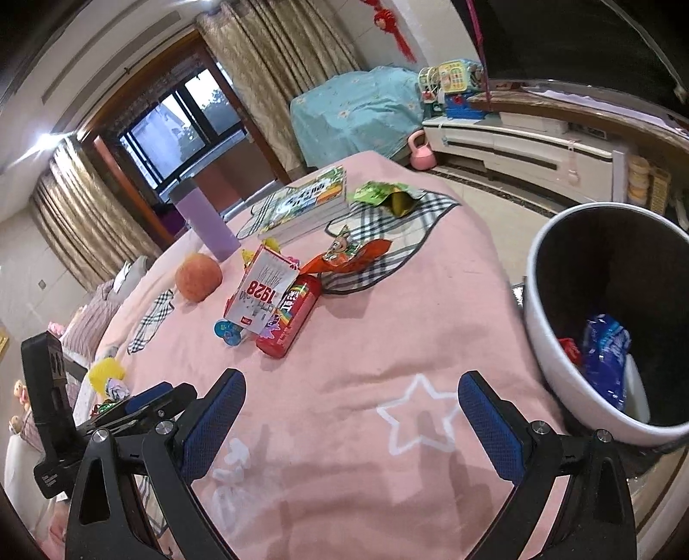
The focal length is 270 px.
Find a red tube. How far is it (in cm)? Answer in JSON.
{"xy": [291, 321], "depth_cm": 24.4}
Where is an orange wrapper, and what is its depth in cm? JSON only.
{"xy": [349, 254], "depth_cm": 25.7}
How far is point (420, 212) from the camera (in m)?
0.293
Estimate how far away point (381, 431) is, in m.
0.155
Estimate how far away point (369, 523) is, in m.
0.113
